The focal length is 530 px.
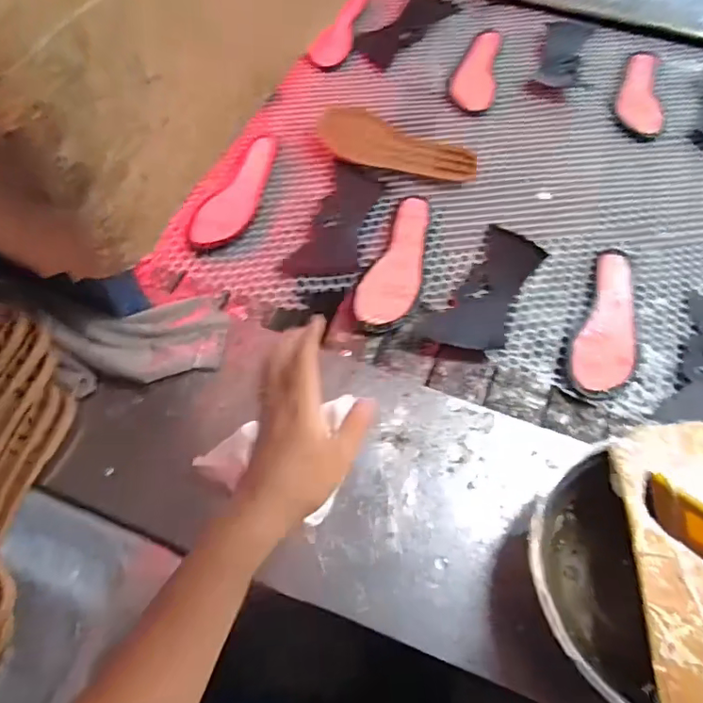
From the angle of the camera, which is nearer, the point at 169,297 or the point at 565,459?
the point at 565,459

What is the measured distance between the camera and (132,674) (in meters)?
0.32

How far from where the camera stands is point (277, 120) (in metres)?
0.82

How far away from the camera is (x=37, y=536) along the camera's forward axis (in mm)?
461

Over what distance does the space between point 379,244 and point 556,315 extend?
241mm

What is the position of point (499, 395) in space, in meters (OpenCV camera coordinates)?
(0.165, 0.049, 0.588)

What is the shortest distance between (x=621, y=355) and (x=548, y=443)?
156 mm

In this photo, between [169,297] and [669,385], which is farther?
[169,297]

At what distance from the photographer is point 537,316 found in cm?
64.1

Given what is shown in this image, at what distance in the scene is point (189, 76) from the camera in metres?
0.48

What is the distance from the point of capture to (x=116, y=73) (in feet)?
1.33

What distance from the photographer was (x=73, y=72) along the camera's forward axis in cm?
37.1

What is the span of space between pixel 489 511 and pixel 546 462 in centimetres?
7.7

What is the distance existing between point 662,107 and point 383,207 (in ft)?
1.63

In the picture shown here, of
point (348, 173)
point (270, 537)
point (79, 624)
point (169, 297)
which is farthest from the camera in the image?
point (348, 173)

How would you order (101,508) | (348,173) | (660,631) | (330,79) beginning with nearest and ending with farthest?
(660,631) → (101,508) → (348,173) → (330,79)

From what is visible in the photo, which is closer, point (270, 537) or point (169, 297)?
point (270, 537)

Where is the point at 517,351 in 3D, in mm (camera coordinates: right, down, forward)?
(194, 1, 616)

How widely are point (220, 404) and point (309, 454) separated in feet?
0.72

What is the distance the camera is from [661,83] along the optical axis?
860 millimetres

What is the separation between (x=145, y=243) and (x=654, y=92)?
826 mm

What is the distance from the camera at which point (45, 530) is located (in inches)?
18.29

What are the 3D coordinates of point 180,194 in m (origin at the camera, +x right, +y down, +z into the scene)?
(-0.170, -0.156, 0.524)
